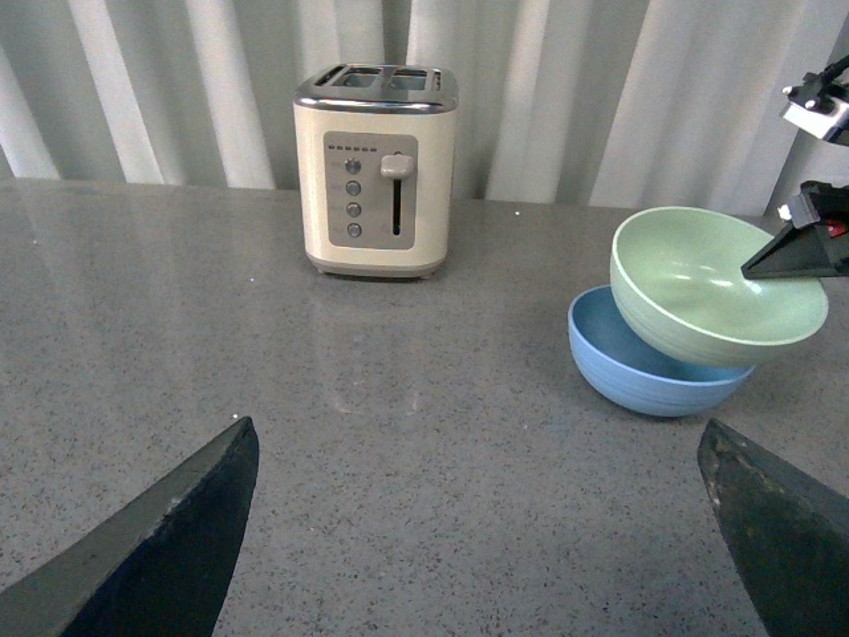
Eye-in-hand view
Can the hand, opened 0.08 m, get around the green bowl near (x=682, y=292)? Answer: nope
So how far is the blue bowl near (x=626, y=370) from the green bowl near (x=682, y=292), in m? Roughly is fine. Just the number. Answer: 0.13
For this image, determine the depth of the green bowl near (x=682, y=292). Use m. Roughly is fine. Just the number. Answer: 0.43
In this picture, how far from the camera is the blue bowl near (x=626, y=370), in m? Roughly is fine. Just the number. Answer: 0.35
